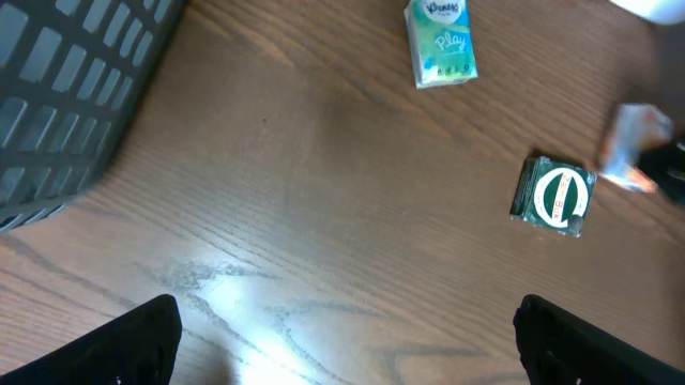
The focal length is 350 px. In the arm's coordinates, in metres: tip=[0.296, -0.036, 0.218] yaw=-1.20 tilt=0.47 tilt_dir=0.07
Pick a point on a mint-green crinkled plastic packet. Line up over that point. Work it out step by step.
Mint-green crinkled plastic packet: pixel (443, 58)
Where the gripper would land: (307, 226)
Gap right in the picture ≈ 0.114 m
Gap up in the picture ≈ 0.150 m
Picture right, in the arm's axes = (cos(yaw), sin(yaw)) = (cos(-1.20), sin(-1.20)) = (0.362, -0.932)
Picture up, in the arm's axes = (-sin(yaw), cos(yaw)) = (0.932, 0.362)
Move = gap right × picture right + gap up × picture up = 0.114 × (0.362, -0.932) + 0.150 × (0.932, 0.362) = (0.181, -0.052) m
Target = tip + move = (0.296, -0.036) + (0.181, -0.052) = (0.477, -0.088) m
Length of the move = √(0.181² + (-0.052)²) = 0.188 m
Lined up before moving (within 0.02 m)? 0.188 ≥ 0.02, so no
